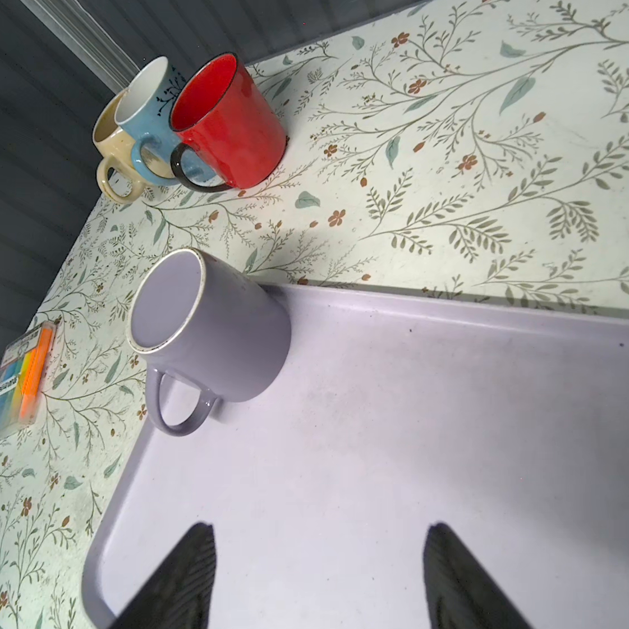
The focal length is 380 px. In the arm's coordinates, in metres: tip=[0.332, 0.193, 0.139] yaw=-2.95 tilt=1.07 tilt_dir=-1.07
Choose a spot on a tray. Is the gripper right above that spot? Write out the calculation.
Tray: pixel (618, 454)
Going straight down, the gripper lands at: (439, 550)
Offset right in the image ~ 0.086 m
Offset up in the image ~ 0.034 m
Image right, in the arm's axes = (cos(yaw), sin(yaw)) = (cos(-2.95), sin(-2.95)) = (-0.982, -0.190)
Image up, in the arm's axes = (-sin(yaw), cos(yaw)) = (0.190, -0.982)
Move = offset right * image right + offset up * image up = 0.086 * (-0.982, -0.190) + 0.034 * (0.190, -0.982) = (-0.078, -0.050) m
New position = tip + move = (0.332, 0.193) + (-0.078, -0.050) = (0.254, 0.143) m
Distance to move = sqrt((-0.078)**2 + (-0.050)**2) = 0.093 m
Lined up (within 0.02 m)? 0.093 >= 0.02, so no
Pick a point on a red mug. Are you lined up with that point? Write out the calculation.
Red mug: pixel (225, 124)
Going straight down, the gripper lands at: (439, 550)
Offset right in the image ~ -0.121 m
Offset up in the image ~ 0.319 m
Image right, in the arm's axes = (cos(yaw), sin(yaw)) = (cos(-2.95), sin(-2.95)) = (-0.982, -0.190)
Image up, in the arm's axes = (-sin(yaw), cos(yaw)) = (0.190, -0.982)
Move = offset right * image right + offset up * image up = -0.121 * (-0.982, -0.190) + 0.319 * (0.190, -0.982) = (0.179, -0.290) m
New position = tip + move = (0.332, 0.193) + (0.179, -0.290) = (0.511, -0.097) m
Distance to move = sqrt(0.179**2 + (-0.290)**2) = 0.341 m
Lined up (within 0.02 m)? 0.341 >= 0.02, so no
